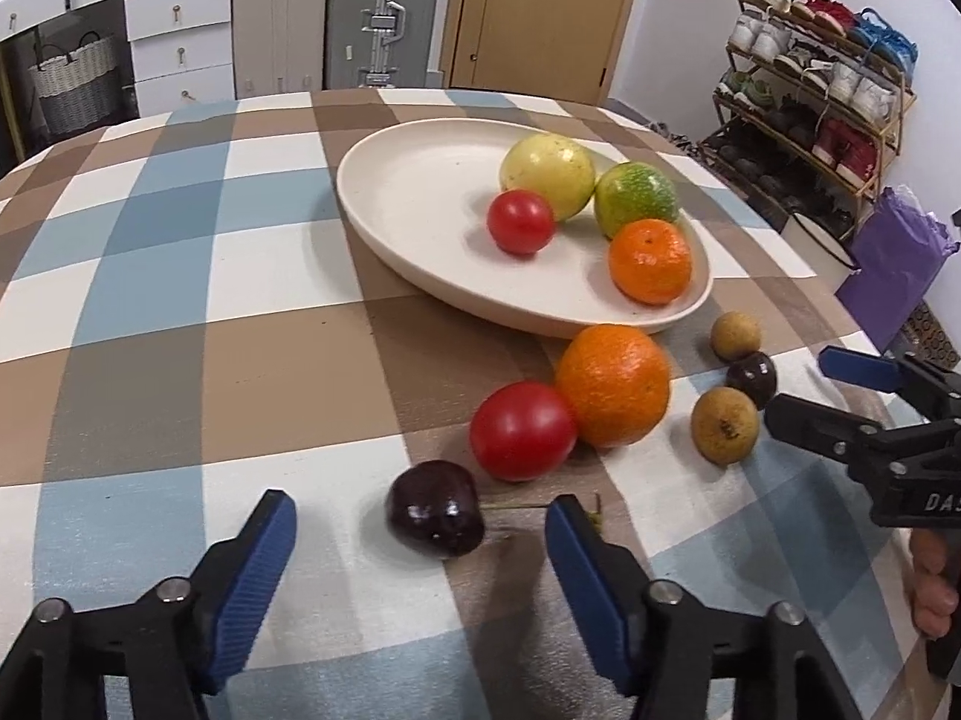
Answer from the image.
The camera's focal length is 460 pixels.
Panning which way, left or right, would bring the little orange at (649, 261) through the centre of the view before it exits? Right
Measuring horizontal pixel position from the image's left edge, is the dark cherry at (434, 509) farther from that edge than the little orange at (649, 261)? No
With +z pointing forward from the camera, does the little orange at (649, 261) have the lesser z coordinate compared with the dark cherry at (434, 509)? No
